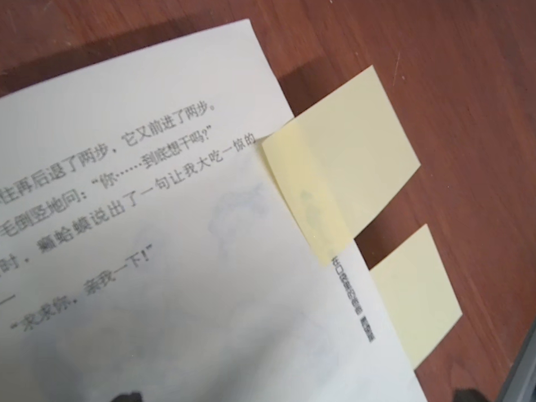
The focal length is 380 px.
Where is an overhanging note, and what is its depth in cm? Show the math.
Pixel: (340, 156)
Opposite edges: (308, 109), (379, 211)
Span in the image = √((379 − 308)² + (211 − 109)²) = 124 px
Physical span ≈ 5.4 cm
Distance from the camera = focal length × physical span / span in the image = 380 × 5.4 / 124 = 16.5 cm
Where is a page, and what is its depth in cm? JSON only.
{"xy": [74, 241], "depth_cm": 11.8}
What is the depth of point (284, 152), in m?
0.152
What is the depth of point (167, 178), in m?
0.133
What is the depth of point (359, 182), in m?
0.171
